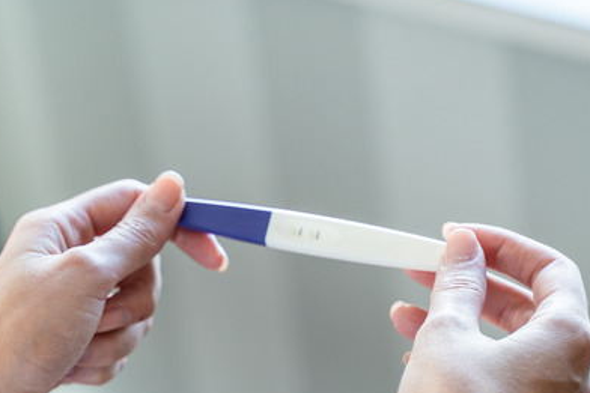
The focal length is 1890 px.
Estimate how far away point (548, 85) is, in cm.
108.6
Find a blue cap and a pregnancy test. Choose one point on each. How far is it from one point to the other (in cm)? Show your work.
Blue cap: pixel (226, 220), depth ≈ 85.2 cm
Pregnancy test: pixel (313, 235), depth ≈ 82.5 cm
Gap in the image plane ≈ 4.0 cm
Depth gap = 85.2 - 82.5 = 2.7 cm
Total distance = √(gap in the image plane² + depth gap²) = √(4.0² + 2.7²) = 4.8 cm
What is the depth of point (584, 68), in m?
1.07
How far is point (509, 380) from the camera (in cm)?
73.4
